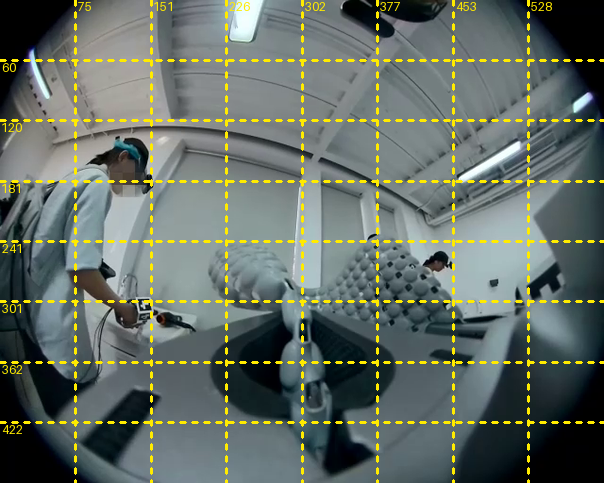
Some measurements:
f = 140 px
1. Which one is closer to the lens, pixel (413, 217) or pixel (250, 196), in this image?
Pixel (250, 196) is closest.
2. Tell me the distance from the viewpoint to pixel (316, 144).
Approximately 1.55 m.
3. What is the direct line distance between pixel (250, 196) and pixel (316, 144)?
~1.02 m
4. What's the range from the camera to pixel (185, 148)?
Close to 1.25 m.
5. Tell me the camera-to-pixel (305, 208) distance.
Roughly 1.48 m from the viewpoint.
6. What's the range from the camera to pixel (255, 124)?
Pixel (255, 124) sits about 1.33 m away.
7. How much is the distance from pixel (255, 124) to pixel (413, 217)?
Just about 3.06 m.
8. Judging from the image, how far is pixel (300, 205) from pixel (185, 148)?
~1.59 m
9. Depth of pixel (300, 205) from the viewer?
1.59 m.
